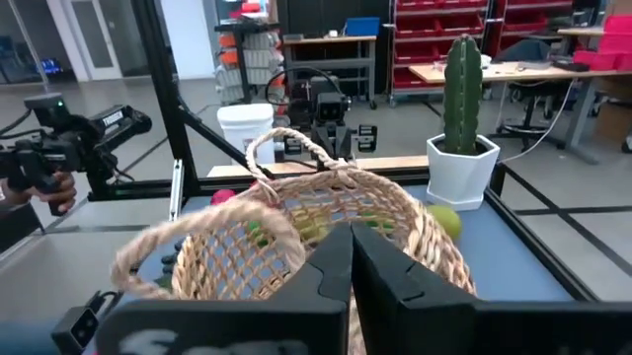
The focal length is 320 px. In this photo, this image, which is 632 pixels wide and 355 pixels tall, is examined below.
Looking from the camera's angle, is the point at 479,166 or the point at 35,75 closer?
the point at 479,166

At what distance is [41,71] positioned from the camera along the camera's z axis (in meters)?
4.678

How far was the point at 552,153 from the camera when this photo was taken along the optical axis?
2.762m

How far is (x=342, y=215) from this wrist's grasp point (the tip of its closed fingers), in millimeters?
373

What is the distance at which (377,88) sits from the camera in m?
4.325

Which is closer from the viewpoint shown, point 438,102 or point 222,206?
point 222,206

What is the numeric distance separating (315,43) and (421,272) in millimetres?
4312

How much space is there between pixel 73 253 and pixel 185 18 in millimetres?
4050

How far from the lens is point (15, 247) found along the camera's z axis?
6.655 feet

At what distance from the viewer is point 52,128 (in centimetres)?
69.4

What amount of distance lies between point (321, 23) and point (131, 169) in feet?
9.114

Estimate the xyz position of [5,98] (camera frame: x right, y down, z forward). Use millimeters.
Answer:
(-4279, -1110, 4348)

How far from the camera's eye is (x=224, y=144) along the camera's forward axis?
2.526ft

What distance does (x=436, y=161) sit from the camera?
66.6 cm

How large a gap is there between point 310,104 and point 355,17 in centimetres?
386.0

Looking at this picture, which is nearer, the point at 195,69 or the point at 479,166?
the point at 479,166

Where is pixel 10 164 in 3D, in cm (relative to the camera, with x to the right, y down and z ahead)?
(-59.6, -2.9, 61.4)

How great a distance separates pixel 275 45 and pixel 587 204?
8.806ft

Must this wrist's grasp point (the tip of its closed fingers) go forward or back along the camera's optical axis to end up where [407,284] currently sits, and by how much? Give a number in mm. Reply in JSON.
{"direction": "back", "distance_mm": 46}

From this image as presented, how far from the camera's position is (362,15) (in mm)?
3979

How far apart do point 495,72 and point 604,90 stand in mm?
1245

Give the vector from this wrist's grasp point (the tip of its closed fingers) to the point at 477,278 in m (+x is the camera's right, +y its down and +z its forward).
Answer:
(0.249, 0.143, 0.406)

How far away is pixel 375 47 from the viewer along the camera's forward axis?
13.301 ft

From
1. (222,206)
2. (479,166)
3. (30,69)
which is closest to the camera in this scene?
(222,206)

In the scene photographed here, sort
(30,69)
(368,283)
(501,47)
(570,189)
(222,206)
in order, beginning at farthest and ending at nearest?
(30,69) > (501,47) > (570,189) > (222,206) > (368,283)

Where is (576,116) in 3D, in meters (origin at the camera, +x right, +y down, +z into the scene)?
(2.245, -0.539, 2.741)

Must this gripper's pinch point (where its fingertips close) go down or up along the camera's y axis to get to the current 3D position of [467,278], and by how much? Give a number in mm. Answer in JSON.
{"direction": "down", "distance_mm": 72}
